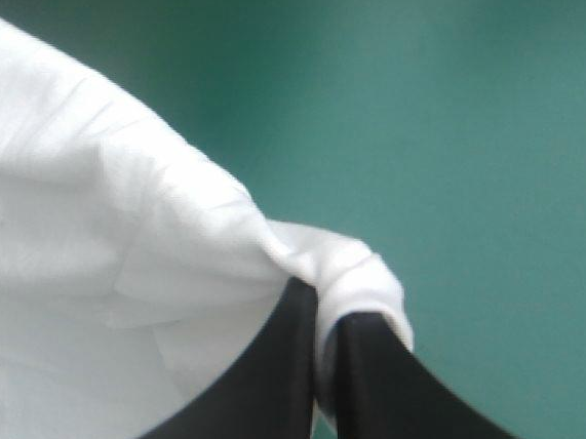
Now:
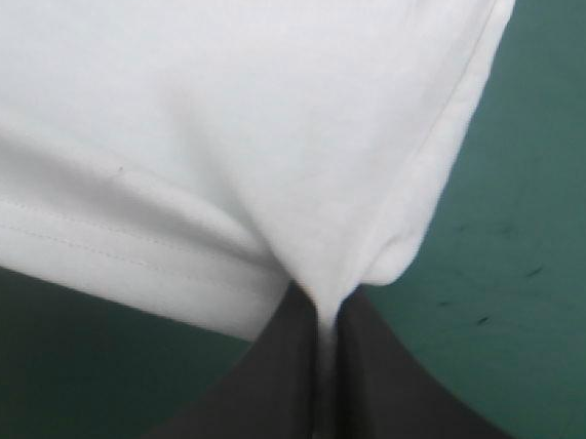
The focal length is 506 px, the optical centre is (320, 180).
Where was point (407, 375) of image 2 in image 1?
on the gripper
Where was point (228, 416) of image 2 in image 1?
on the gripper
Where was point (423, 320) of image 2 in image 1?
out of view
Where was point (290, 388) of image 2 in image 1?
on the gripper
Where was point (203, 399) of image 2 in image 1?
on the gripper
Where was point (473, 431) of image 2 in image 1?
on the gripper
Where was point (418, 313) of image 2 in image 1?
out of view
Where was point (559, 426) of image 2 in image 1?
out of view
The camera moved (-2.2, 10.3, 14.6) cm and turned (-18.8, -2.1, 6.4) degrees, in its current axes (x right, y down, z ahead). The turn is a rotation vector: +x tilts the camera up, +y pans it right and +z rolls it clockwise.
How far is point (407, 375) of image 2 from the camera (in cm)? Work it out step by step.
Same point in image 1: it moves with the camera, so can't triangulate
Depth by eye ≈ 7.8 cm
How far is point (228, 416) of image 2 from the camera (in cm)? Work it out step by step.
Same point in image 1: it moves with the camera, so can't triangulate
Depth by eye ≈ 6.6 cm
